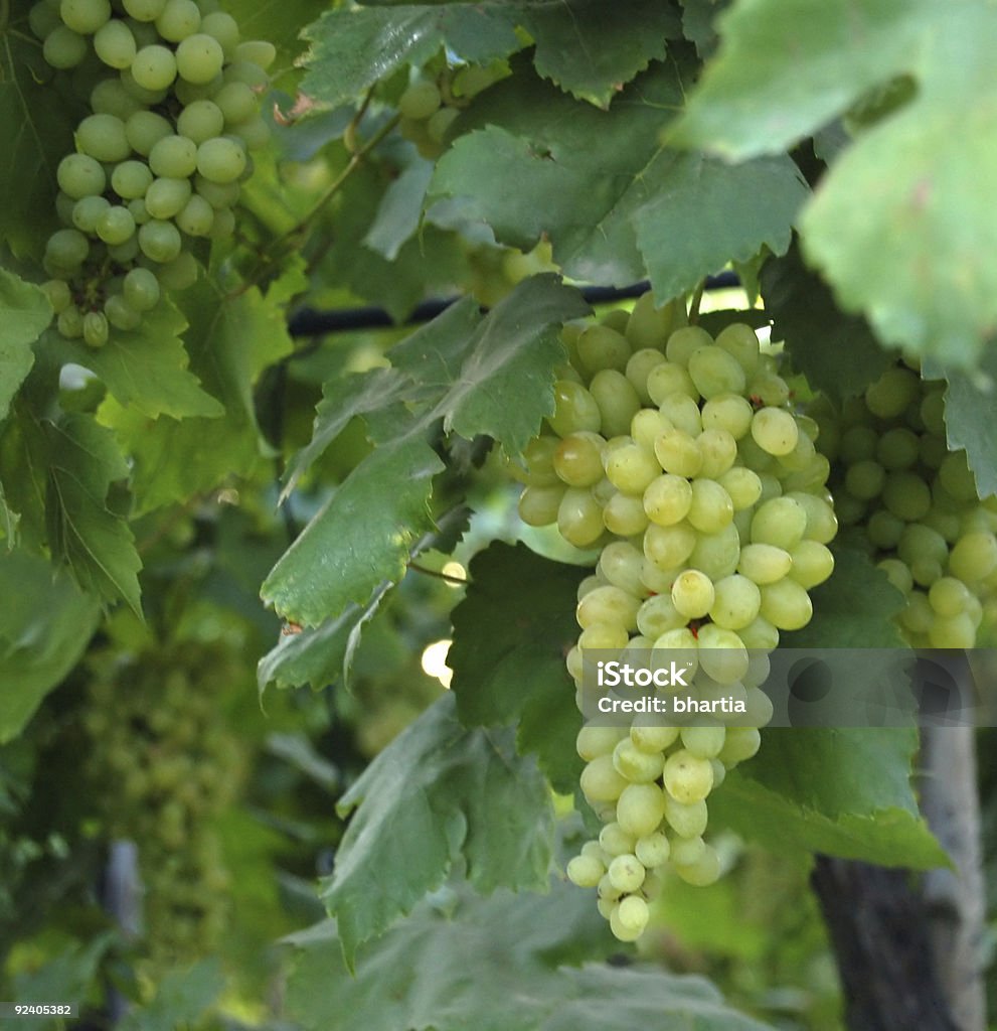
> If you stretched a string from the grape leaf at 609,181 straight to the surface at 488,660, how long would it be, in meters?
Approx. 0.18 meters
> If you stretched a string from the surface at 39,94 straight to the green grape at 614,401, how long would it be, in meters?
Approx. 0.26 meters
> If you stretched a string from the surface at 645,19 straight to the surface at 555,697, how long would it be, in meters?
Approx. 0.24 meters
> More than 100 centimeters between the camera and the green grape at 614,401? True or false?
False
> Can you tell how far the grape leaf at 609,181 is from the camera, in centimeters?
Approx. 67 centimeters
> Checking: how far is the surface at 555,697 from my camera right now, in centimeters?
Approx. 73 centimeters
